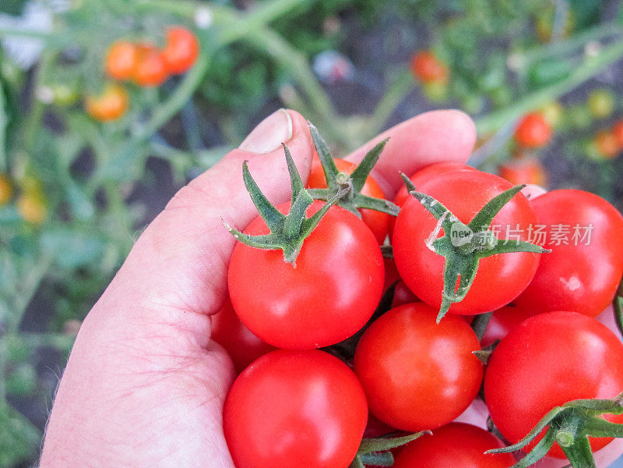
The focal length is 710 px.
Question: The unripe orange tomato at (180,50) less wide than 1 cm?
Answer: No.

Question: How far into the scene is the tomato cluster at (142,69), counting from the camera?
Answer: 42 cm.

